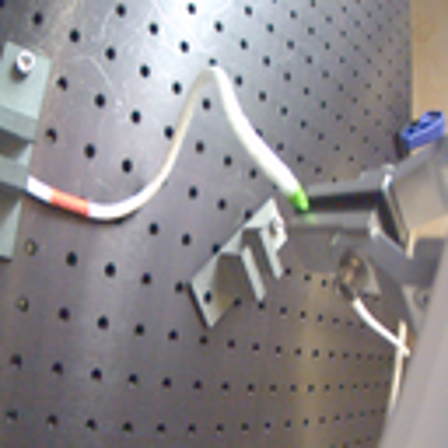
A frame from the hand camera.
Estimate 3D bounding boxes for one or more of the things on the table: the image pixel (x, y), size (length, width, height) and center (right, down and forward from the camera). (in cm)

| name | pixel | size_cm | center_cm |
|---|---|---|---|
| gray metal bracket | [239, 267] | [8.7, 3.2, 2.9] | [1.9, 2.0, 25.9] |

